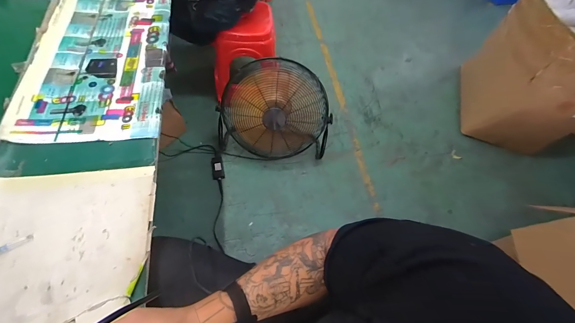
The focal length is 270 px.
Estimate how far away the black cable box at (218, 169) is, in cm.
144.2
